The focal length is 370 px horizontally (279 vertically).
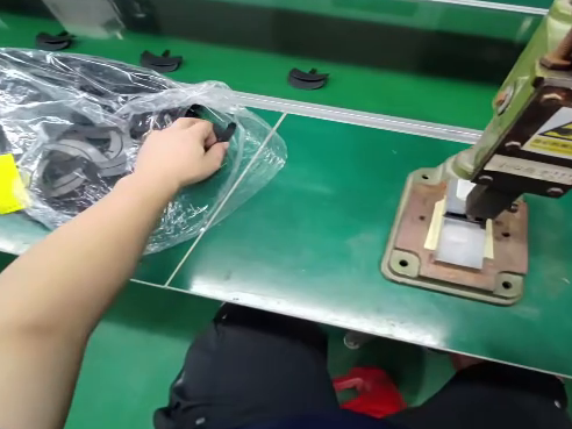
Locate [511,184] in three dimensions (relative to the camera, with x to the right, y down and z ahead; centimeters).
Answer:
(19.8, -3.4, 29.9)

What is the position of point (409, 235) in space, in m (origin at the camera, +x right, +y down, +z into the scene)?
(0.152, 0.035, 0.449)

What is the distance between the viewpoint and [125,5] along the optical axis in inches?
81.15

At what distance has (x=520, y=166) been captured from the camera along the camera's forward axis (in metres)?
0.271

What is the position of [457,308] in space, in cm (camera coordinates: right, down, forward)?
(20.3, 14.8, 43.5)

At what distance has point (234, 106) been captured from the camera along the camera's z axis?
52.6 centimetres

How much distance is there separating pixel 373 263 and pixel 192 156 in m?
0.288

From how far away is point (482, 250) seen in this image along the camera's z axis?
411 mm

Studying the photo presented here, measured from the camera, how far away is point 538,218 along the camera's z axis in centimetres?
51.0

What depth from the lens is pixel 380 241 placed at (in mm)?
493

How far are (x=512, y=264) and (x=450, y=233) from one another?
0.090 meters

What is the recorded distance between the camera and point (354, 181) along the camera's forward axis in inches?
21.64

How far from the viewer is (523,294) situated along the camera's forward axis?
1.440ft

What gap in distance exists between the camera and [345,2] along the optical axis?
3.315 ft
